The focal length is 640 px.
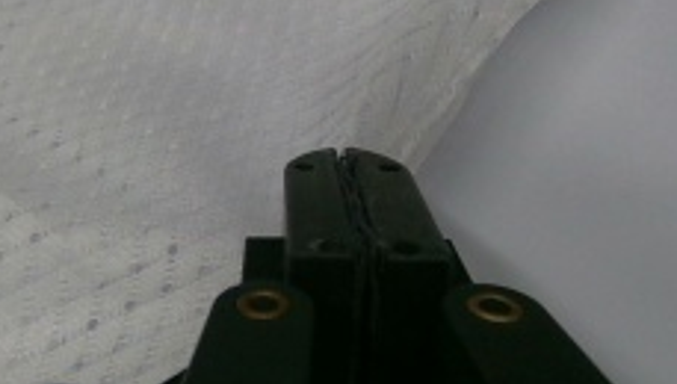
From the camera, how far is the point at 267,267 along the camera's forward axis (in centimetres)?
8.4

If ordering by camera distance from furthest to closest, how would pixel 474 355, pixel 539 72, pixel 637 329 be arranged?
1. pixel 539 72
2. pixel 637 329
3. pixel 474 355

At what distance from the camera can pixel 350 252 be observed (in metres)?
0.076

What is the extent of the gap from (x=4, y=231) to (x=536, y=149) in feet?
0.358

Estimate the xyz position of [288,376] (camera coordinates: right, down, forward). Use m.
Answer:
(-0.005, 0.017, 0.061)

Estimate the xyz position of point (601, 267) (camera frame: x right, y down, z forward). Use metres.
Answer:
(0.051, 0.015, 0.132)

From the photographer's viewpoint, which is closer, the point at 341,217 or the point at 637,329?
the point at 341,217

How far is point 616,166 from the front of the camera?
5.62 inches

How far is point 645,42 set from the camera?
6.25 inches

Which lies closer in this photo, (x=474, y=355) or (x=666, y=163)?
(x=474, y=355)

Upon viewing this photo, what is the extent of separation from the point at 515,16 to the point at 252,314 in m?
0.106

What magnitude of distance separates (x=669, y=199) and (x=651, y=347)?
0.032 m

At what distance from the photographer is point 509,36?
0.155 meters

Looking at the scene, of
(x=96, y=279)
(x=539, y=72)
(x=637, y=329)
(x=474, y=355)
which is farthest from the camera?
(x=539, y=72)

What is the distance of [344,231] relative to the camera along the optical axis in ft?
0.264

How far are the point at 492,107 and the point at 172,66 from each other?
0.237 ft

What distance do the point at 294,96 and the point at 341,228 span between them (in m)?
0.060

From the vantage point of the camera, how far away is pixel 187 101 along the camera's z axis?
135mm

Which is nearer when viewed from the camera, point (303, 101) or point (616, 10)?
point (303, 101)

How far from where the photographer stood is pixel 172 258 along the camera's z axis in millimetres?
108

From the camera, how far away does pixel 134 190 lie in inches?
4.72

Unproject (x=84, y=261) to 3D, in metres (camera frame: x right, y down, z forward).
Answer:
(-0.044, 0.012, 0.108)
